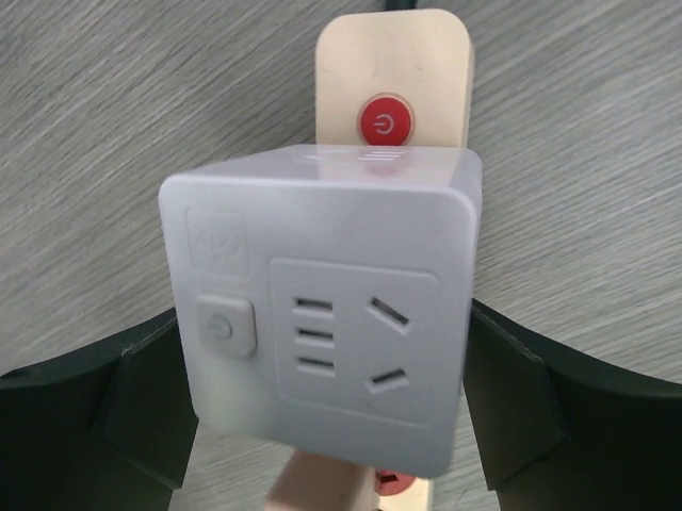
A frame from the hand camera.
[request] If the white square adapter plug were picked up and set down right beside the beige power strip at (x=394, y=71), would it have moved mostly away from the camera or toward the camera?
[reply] Away from the camera
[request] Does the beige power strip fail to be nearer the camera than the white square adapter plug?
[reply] Yes
